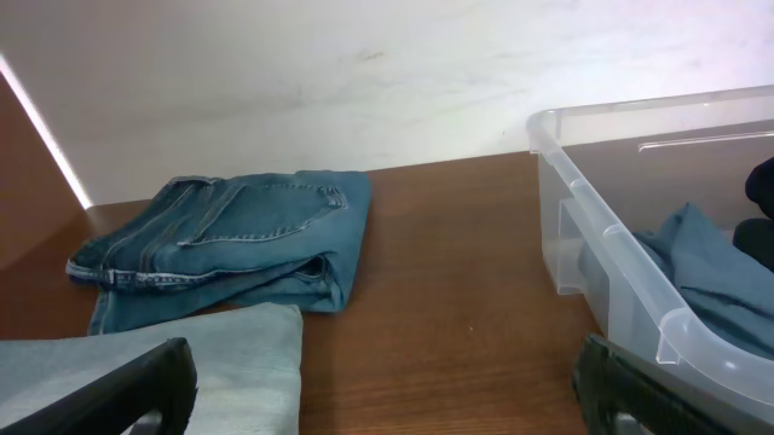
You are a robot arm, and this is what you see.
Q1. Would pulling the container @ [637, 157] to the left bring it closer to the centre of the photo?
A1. yes

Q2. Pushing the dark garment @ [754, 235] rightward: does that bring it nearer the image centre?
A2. no

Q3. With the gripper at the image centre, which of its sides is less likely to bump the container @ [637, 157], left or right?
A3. left

